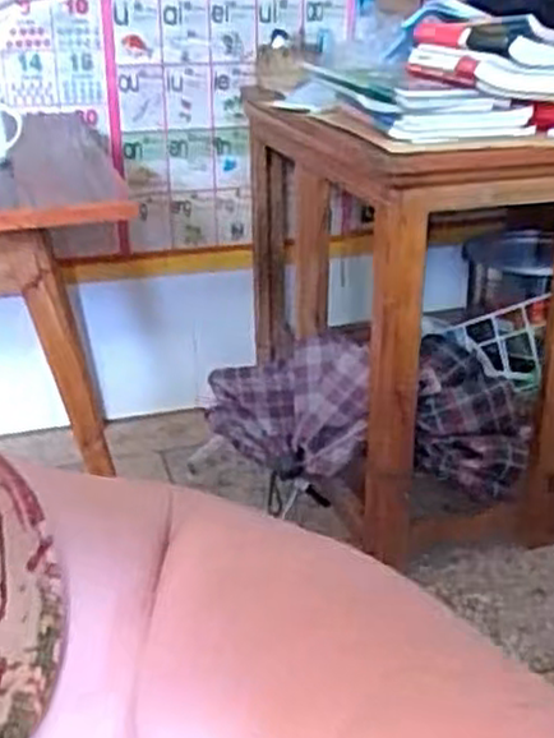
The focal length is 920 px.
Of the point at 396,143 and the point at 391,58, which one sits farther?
the point at 391,58

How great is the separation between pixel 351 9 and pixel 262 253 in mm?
517

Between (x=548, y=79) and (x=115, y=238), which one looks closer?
(x=548, y=79)

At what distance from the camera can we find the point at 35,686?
25.6 centimetres

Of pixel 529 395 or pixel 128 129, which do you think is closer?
pixel 529 395

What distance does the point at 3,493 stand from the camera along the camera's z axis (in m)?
0.255

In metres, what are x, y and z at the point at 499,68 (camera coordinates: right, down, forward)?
(0.299, -0.401, 1.236)

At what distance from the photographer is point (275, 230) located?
6.393ft

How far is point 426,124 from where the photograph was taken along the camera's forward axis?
48.26 inches

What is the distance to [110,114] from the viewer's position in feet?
6.032

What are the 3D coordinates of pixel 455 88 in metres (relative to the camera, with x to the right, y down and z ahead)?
(0.241, -0.377, 1.246)

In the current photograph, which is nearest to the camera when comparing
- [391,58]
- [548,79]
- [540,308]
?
[548,79]

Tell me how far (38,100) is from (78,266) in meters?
0.327

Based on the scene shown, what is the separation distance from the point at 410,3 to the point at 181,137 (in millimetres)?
538

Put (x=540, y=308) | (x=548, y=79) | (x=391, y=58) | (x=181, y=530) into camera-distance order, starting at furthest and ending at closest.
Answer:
(x=540, y=308), (x=391, y=58), (x=548, y=79), (x=181, y=530)

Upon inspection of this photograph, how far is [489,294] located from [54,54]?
3.199 feet

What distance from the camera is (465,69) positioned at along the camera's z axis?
1232 mm

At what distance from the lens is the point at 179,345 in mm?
2112

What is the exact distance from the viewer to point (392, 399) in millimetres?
1394

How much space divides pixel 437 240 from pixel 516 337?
39.2 cm

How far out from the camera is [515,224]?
1971 millimetres

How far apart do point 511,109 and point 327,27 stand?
0.705m

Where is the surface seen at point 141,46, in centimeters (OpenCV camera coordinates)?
(-26.0, -62.1, 180.6)
